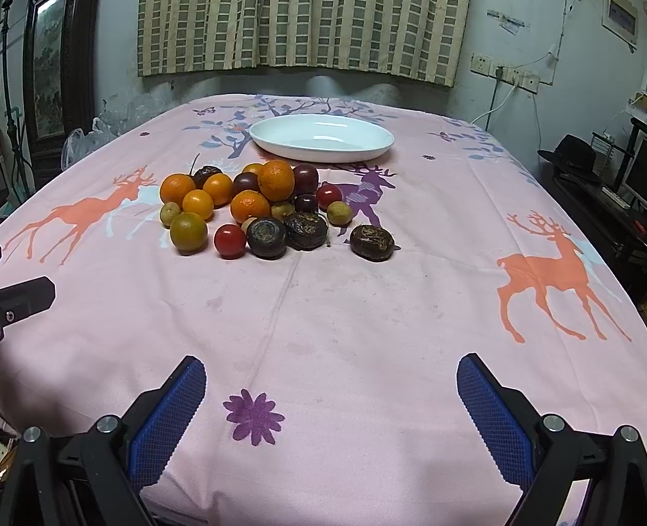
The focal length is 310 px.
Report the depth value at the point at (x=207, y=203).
0.320m

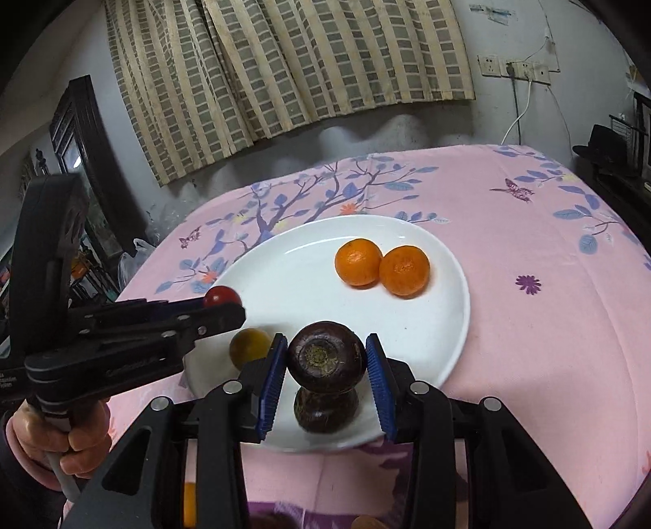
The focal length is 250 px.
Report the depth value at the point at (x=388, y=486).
0.107m

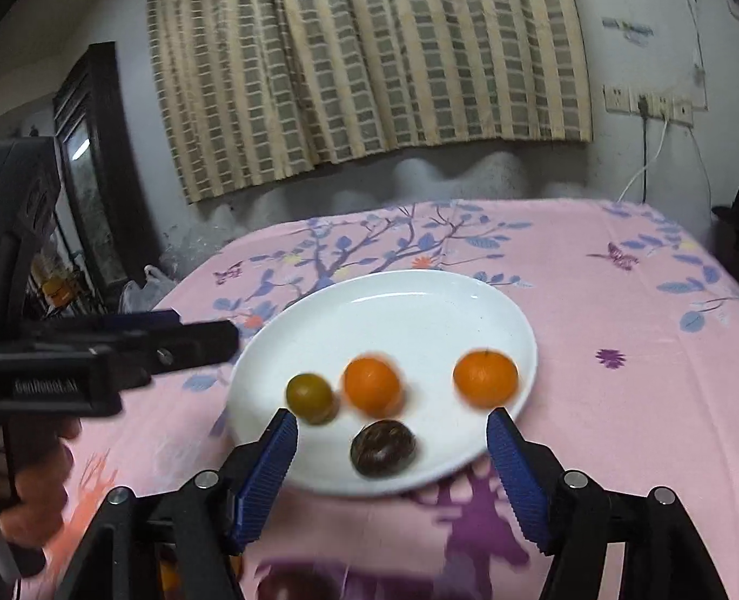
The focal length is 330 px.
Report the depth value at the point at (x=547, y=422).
0.194m

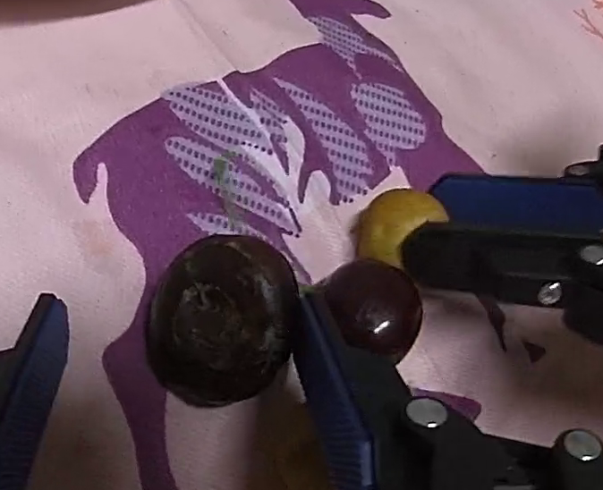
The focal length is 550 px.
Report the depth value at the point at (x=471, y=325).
0.163m

